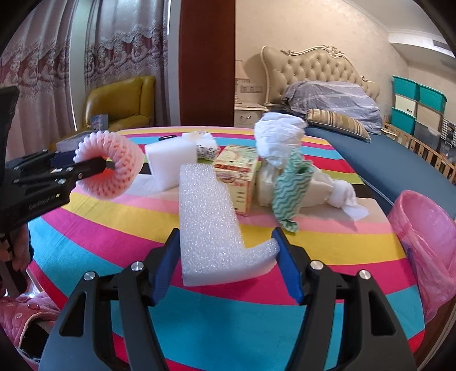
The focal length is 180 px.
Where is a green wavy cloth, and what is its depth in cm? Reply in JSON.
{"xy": [291, 188], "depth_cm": 18.2}
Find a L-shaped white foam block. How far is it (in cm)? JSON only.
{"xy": [208, 225], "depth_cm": 10.7}
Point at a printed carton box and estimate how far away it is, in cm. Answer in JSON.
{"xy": [239, 174], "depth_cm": 18.9}
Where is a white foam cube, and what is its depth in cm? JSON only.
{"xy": [171, 160], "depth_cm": 23.3}
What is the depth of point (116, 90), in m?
1.261
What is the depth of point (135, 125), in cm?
113.7
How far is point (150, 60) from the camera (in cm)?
136.9
